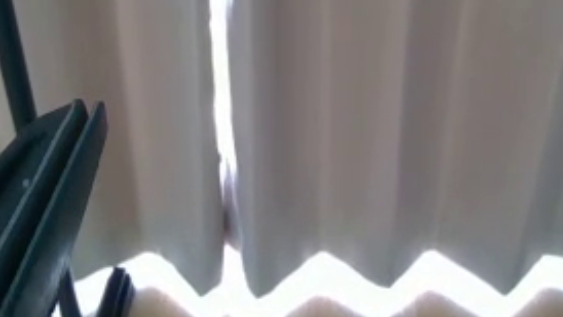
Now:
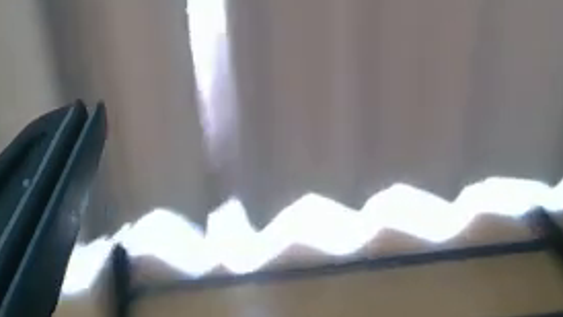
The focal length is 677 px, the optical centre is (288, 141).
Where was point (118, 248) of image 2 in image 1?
[114, 276]
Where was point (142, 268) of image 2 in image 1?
[138, 307]
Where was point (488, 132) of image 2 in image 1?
out of view
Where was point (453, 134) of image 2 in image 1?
[524, 200]
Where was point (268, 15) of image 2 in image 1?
[303, 38]
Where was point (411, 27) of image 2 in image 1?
[486, 67]
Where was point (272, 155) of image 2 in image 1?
[299, 198]
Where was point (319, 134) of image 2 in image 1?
[358, 181]
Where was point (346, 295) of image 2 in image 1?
out of view
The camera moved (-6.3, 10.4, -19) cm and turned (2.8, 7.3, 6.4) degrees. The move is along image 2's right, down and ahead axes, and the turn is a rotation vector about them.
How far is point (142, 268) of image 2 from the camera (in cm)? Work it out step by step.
Match in image 1: (138, 307)
Lens distortion: small
With the camera's turn undone = (138, 307) rotated by (-2.8, -7.3, -6.4) degrees = (64, 371)
Parallax in y = 371 - 268 = 103 px
Pixels from centre = 371 - 141 = 230 px
Depth = (focal length · move down - pixels from centre · move ahead) / parallax = (677 · 10.4 - 230 · (-19)) / 103 = (7040.8 - (-4370)) / 103 = 11410.8 / 103 = 110.8 cm
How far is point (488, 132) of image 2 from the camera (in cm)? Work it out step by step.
Match in image 1: out of view, so can't triangulate
Depth by eye ≈ 114.5 cm
